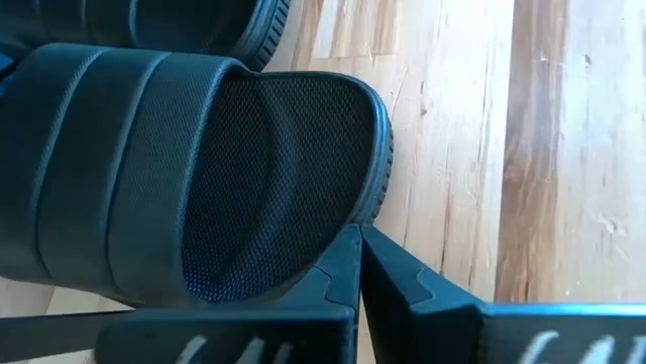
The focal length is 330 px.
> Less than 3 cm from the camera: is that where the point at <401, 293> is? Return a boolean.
false
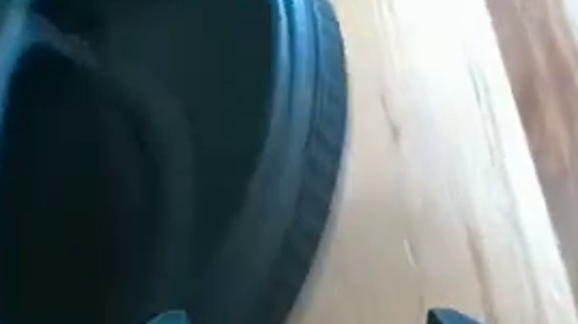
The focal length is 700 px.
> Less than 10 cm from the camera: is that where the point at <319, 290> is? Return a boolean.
false
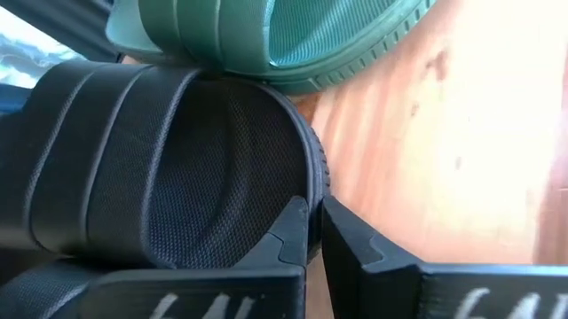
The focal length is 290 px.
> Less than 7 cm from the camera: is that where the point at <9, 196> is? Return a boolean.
false
